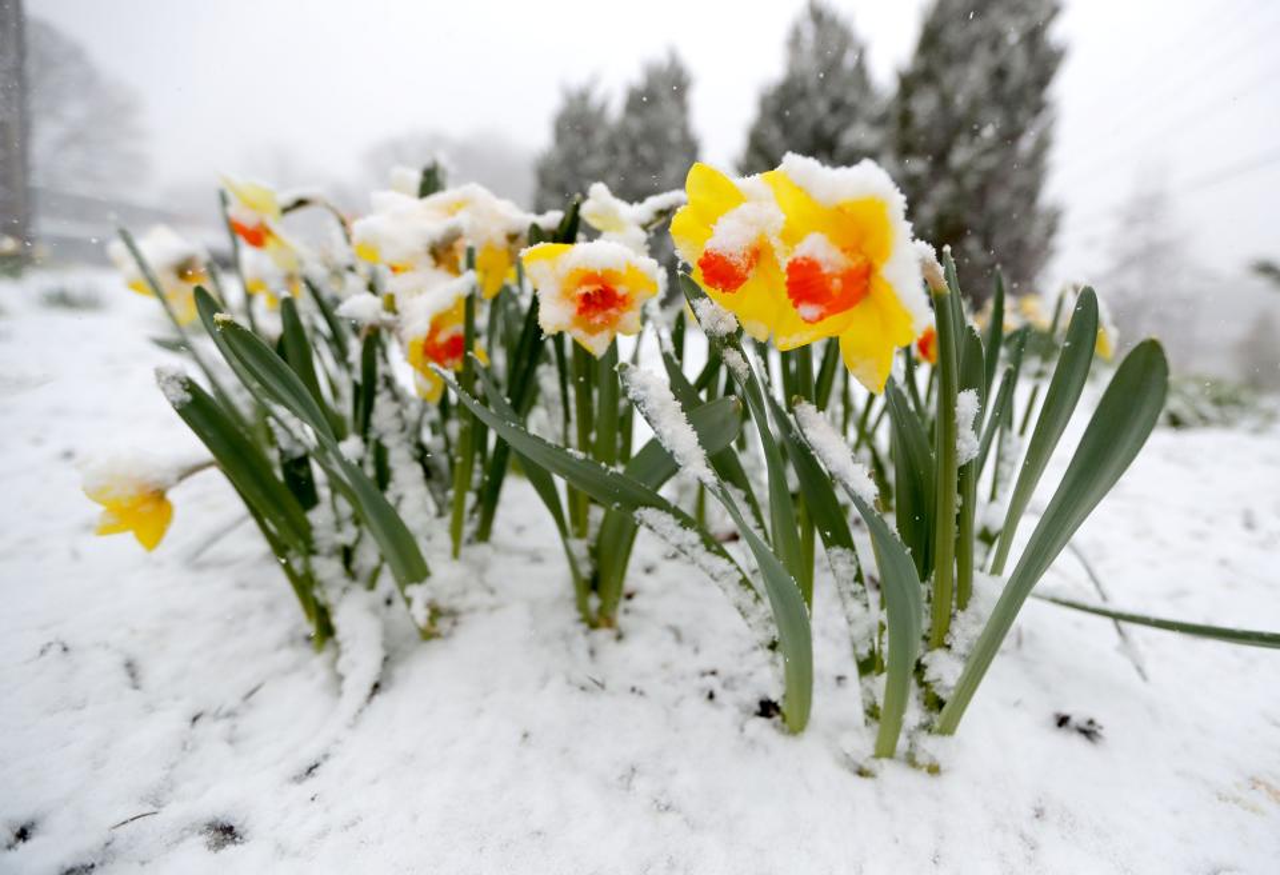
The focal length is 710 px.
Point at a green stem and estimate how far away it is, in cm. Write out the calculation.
Location: (943, 474)
Edges: (943, 644), (946, 292)
Span in pixels = √((946 - 943)² + (644 - 292)²) = 352 px
True span ≈ 17.3 cm
Depth = focal length × true span / span in pixels = 710 × 17.3 / 352 = 34.9 cm
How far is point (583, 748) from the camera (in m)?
0.420
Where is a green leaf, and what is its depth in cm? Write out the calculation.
Location: (1074, 499)
Edges: (942, 731), (1158, 343)
Span in pixels = √((1158 - 942)² + (731 - 343)²) = 444 px
True span ≈ 20.6 cm
Depth = focal length × true span / span in pixels = 710 × 20.6 / 444 = 32.9 cm
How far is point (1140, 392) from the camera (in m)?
0.310
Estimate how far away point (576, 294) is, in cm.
38.5
